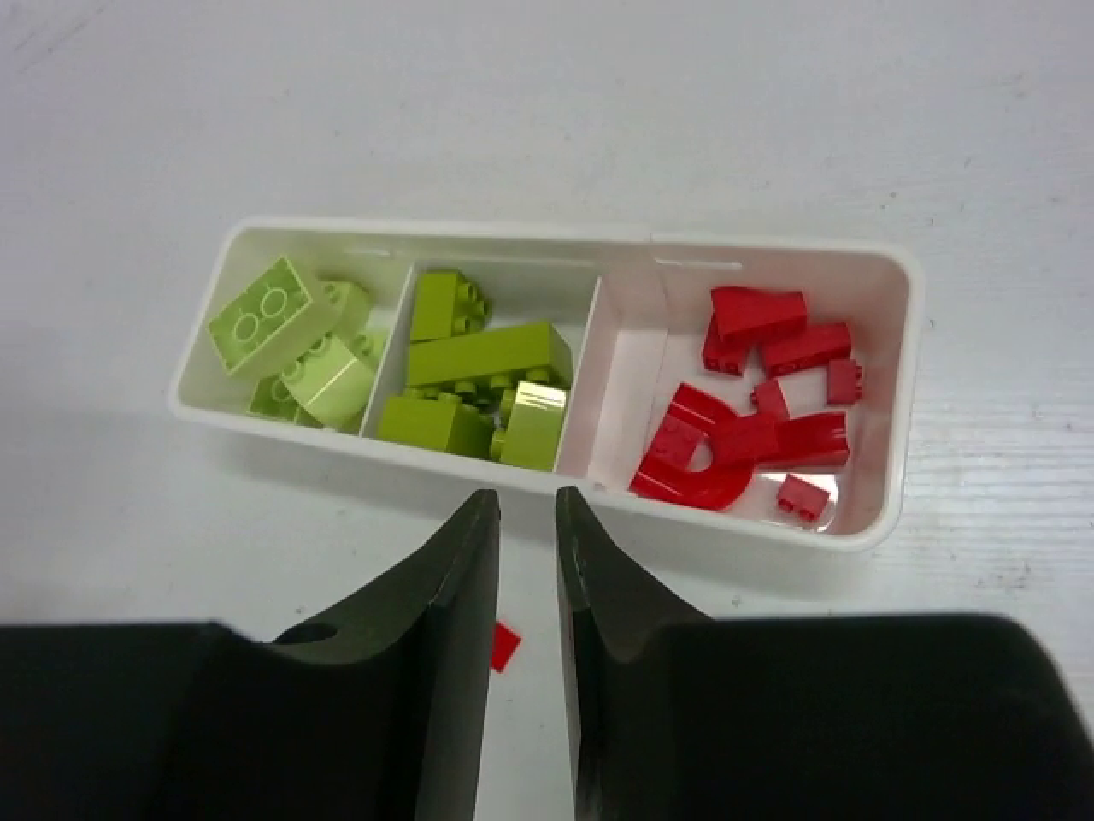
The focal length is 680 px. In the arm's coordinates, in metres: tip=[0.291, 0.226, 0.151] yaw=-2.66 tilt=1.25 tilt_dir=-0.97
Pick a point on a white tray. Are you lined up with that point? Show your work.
White tray: at (624, 291)
Going straight down, the gripper lands at: (652, 572)
Offset right in the picture ≈ 0.003 m
Offset up in the picture ≈ 0.107 m
Picture right, in the arm's axes = (cos(yaw), sin(yaw)) = (cos(-2.66), sin(-2.66)) = (-0.886, -0.463)
Picture up, in the arm's axes = (-sin(yaw), cos(yaw)) = (0.463, -0.886)
Move = offset right · picture right + offset up · picture up = 0.003 · (-0.886, -0.463) + 0.107 · (0.463, -0.886) = (0.047, -0.096) m
Target = tip + move = (0.291, 0.226) + (0.047, -0.096) = (0.338, 0.130) m
Length of the move = √(0.047² + (-0.096)²) = 0.107 m
Lined up (within 0.02 m)? 0.107 ≥ 0.02, so no
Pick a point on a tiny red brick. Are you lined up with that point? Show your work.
Tiny red brick: at (506, 640)
Going straight down, the gripper lands at: (652, 572)
Offset right in the picture ≈ -0.062 m
Offset up in the picture ≈ -0.024 m
Picture right, in the arm's axes = (cos(yaw), sin(yaw)) = (cos(-2.66), sin(-2.66)) = (-0.886, -0.463)
Picture up, in the arm's axes = (-sin(yaw), cos(yaw)) = (0.463, -0.886)
Move = offset right · picture right + offset up · picture up = -0.062 · (-0.886, -0.463) + (-0.024) · (0.463, -0.886) = (0.044, 0.050) m
Target = tip + move = (0.291, 0.226) + (0.044, 0.050) = (0.335, 0.276) m
Length of the move = √(0.044² + 0.050²) = 0.067 m
Lined up (within 0.02 m)? 0.067 ≥ 0.02, so no
